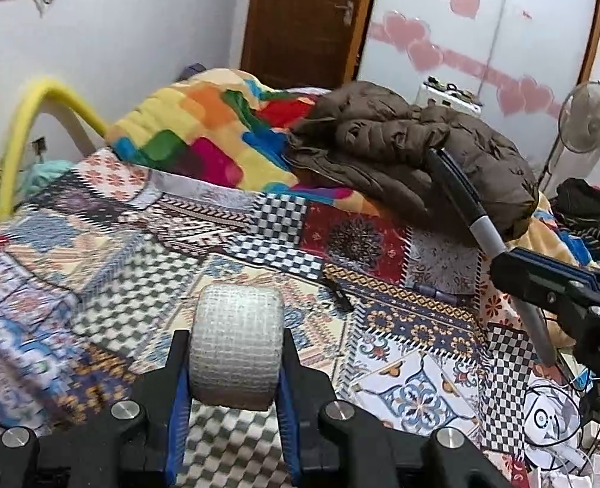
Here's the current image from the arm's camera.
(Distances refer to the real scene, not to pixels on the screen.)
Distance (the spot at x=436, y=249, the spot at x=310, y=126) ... 39 cm
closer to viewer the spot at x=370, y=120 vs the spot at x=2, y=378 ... the spot at x=2, y=378
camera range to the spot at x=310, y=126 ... 81 cm
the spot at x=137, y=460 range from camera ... 6 cm
